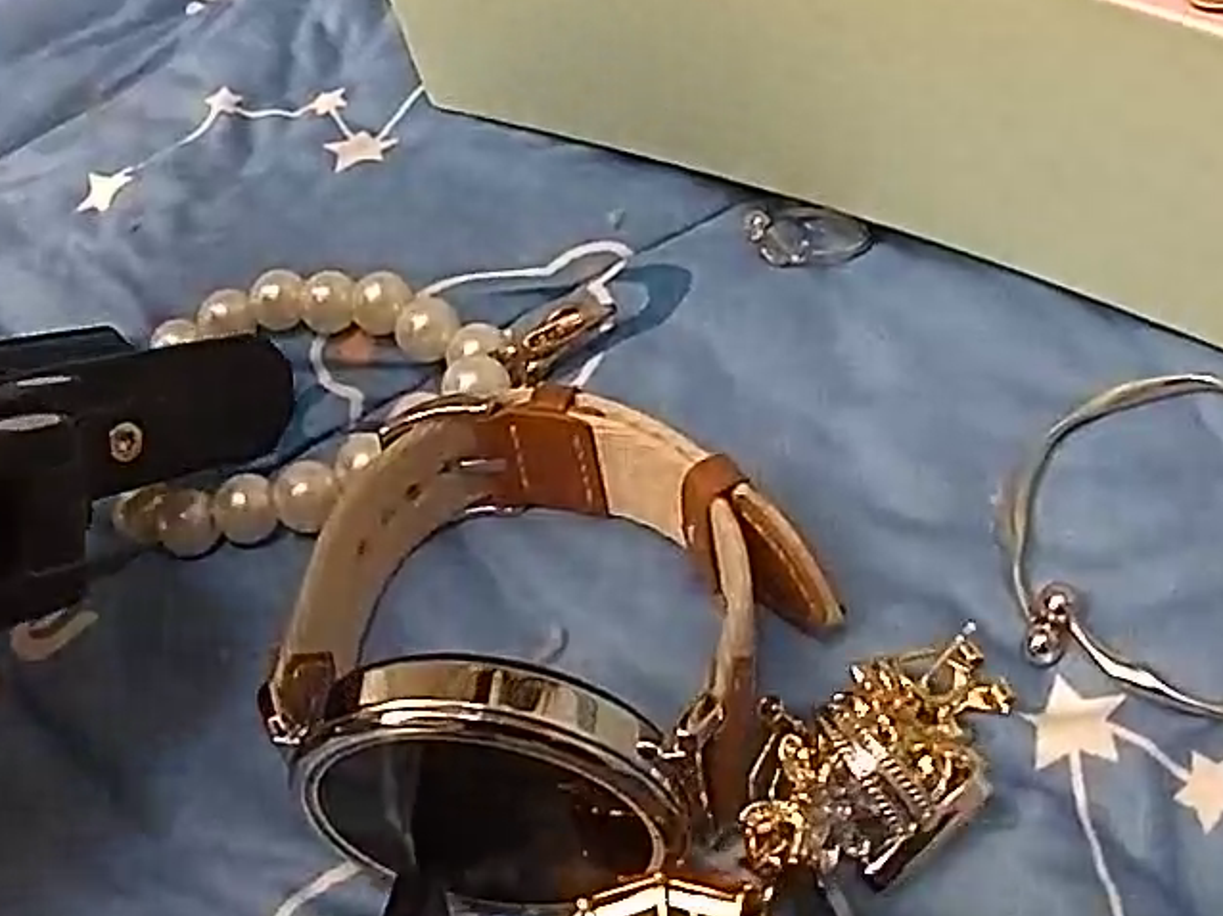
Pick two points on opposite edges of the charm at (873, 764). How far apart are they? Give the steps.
Actual span ≈ 2.0 cm
Edges: (837, 694), (921, 858)
Apparent span = √((921 − 837)² + (858 − 694)²) = 184 px
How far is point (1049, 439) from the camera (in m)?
0.142
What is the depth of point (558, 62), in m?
0.183
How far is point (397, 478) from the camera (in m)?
0.146
